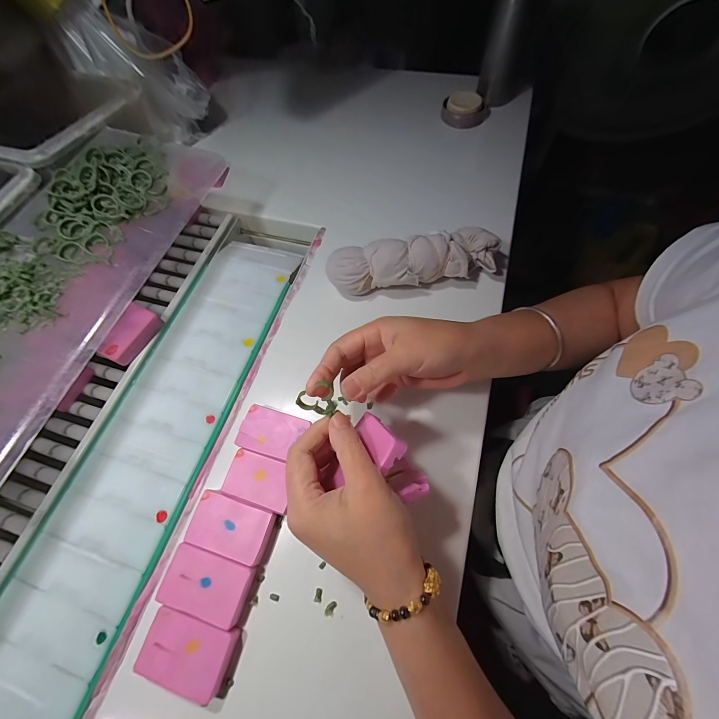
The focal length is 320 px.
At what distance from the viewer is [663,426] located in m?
0.167

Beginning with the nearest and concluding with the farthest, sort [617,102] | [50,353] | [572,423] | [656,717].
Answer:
[656,717] < [572,423] < [50,353] < [617,102]

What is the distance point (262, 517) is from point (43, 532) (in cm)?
21.5

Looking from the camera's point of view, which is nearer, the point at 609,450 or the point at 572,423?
the point at 609,450

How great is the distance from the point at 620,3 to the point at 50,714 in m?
1.189

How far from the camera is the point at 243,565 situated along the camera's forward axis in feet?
0.893

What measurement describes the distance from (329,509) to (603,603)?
0.494 feet

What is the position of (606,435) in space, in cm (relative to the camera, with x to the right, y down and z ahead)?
(14.7, 4.5, 18.9)

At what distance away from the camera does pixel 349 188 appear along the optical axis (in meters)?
0.864

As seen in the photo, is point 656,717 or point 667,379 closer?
point 656,717

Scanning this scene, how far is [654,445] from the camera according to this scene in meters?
0.167

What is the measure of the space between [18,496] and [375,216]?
36.91 inches

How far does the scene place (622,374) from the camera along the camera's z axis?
7.92 inches

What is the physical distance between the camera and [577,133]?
84.6 cm

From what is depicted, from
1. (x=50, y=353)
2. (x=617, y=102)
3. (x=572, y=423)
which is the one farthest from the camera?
(x=617, y=102)

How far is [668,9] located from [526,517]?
899 millimetres

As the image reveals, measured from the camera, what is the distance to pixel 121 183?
0.341 metres

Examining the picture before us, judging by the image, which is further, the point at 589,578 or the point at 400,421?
the point at 400,421

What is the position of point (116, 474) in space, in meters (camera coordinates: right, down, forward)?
(-0.241, 0.113, 0.316)

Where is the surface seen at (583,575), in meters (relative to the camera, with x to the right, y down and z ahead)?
(0.124, 0.119, 0.176)

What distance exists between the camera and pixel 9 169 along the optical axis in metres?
0.356

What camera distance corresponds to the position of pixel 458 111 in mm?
536

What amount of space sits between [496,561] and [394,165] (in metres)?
0.877
